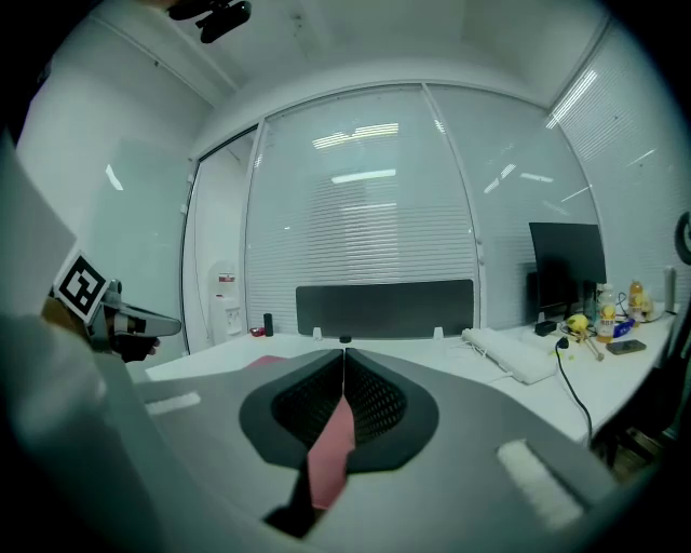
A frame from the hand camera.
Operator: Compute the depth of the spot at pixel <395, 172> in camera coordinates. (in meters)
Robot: I'd say 0.712 meters.
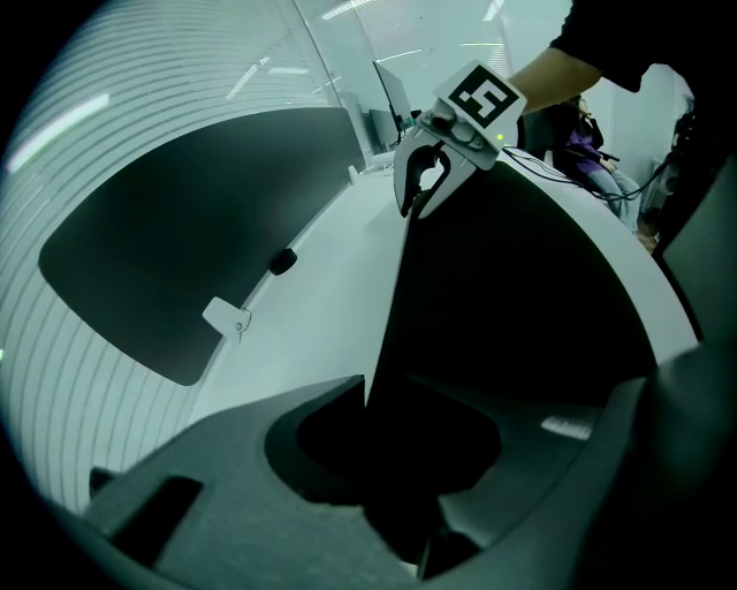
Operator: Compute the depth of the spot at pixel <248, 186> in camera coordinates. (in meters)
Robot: I'd say 0.209 meters.
